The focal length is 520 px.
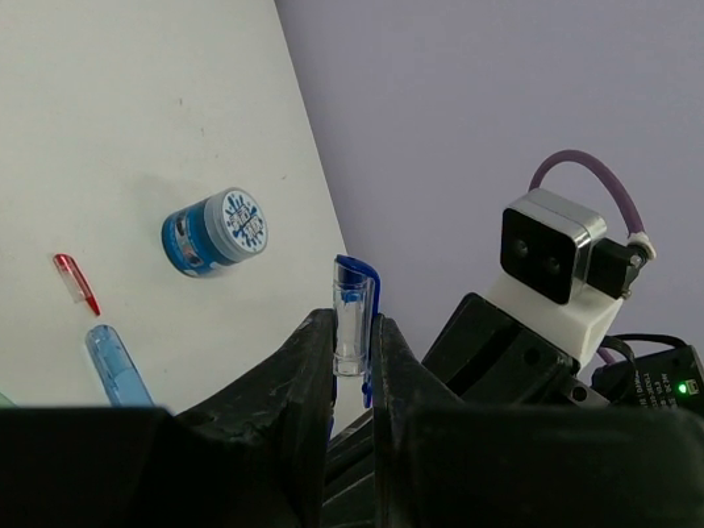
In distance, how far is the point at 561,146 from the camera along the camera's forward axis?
0.70 meters

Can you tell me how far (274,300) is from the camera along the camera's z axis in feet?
1.93

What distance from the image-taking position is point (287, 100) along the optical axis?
29.99 inches

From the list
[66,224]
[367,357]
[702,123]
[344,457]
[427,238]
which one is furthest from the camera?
[427,238]

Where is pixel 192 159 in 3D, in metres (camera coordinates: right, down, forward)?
(-0.162, -0.106, 0.533)

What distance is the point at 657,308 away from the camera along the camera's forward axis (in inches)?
26.01

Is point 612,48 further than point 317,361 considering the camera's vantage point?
Yes

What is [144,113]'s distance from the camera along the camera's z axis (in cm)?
48.9

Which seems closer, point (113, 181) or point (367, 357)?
point (367, 357)

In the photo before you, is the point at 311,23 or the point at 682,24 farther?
the point at 311,23

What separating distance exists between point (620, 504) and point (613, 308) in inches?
8.92

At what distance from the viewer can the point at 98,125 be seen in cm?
43.6

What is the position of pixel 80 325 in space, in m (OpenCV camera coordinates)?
(-0.191, 0.044, 0.370)

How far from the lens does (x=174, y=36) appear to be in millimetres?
565

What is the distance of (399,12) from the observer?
2.573 ft

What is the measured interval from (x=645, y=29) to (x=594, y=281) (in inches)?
23.09

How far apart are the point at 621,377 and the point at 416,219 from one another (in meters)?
0.54

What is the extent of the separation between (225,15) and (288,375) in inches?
27.19

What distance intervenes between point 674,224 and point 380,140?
42.8 cm

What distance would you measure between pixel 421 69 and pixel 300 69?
210 millimetres

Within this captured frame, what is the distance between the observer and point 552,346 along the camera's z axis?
0.21 m

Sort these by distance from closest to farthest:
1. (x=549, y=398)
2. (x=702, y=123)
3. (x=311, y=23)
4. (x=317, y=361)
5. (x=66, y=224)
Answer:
(x=317, y=361), (x=549, y=398), (x=66, y=224), (x=702, y=123), (x=311, y=23)

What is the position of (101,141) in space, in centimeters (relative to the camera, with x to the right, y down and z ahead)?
(-20.7, -10.1, 43.5)
